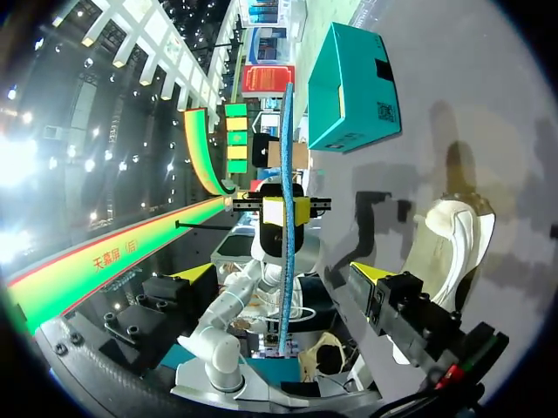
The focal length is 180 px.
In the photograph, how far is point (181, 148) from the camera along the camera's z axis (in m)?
6.60

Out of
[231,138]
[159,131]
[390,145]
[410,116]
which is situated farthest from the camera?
[231,138]

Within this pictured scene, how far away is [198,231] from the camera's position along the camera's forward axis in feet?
23.74

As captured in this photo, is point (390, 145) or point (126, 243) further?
point (126, 243)

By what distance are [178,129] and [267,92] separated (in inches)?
152.32

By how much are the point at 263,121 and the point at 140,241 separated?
6.40 meters

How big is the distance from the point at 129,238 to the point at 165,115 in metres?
4.53

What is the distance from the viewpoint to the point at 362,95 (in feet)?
1.00

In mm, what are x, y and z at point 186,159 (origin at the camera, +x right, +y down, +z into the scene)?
(-4124, -1732, 6986)

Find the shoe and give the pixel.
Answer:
(445, 245)

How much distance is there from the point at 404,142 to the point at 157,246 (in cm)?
719.5

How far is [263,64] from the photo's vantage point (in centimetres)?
609.9

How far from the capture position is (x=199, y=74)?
6185 millimetres

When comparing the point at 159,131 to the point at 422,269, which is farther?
the point at 159,131

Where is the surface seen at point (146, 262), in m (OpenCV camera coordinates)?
(-4.752, 2.162, 4.854)

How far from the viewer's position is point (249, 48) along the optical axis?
228.20 inches

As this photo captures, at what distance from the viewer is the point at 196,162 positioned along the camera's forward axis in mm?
7113

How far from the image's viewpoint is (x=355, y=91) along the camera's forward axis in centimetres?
30.3

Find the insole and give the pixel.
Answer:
(285, 219)
